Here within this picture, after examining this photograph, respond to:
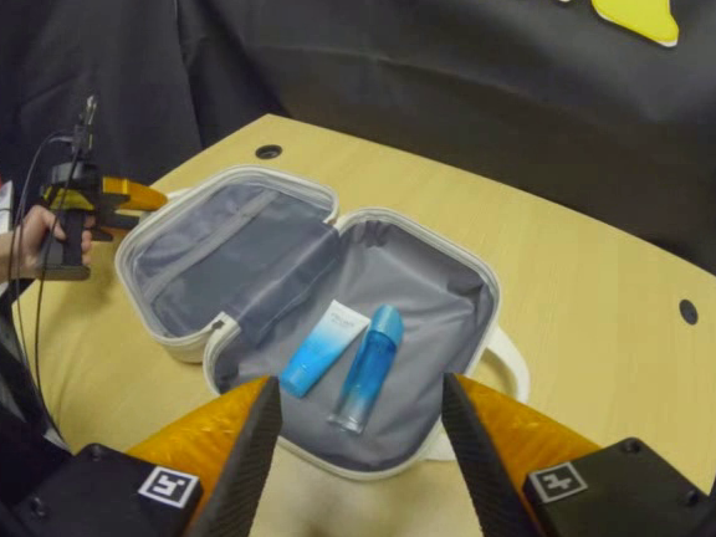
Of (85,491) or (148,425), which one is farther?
(148,425)

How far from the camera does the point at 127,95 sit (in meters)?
0.685

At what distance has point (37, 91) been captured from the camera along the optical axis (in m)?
0.649

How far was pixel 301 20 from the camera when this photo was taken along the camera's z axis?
0.568 metres

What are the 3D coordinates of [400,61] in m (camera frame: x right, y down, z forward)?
(0.074, -0.397, 0.610)

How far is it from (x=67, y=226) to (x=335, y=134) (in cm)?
52.5

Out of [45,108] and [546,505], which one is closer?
[546,505]

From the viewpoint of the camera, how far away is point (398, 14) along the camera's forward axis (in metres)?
0.547

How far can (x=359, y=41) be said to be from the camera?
0.593m

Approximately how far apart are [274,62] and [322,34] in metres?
0.106

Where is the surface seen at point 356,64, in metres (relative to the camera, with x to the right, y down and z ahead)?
(-0.002, -0.400, 0.627)

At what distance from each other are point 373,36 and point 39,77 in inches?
30.34

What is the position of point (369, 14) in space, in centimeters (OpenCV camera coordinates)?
(2.1, -47.3, 55.3)

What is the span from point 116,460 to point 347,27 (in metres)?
0.715

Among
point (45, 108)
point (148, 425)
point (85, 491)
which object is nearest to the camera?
point (85, 491)

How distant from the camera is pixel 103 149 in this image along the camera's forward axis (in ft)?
2.575

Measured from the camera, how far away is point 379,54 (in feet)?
1.991

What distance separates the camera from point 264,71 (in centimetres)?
64.5

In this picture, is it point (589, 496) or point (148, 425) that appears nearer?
point (589, 496)

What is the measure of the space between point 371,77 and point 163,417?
2.164 ft

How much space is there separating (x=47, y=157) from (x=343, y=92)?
0.784 meters

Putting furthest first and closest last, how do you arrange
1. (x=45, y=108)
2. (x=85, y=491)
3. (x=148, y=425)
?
(x=45, y=108), (x=148, y=425), (x=85, y=491)

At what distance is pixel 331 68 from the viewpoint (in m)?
0.637
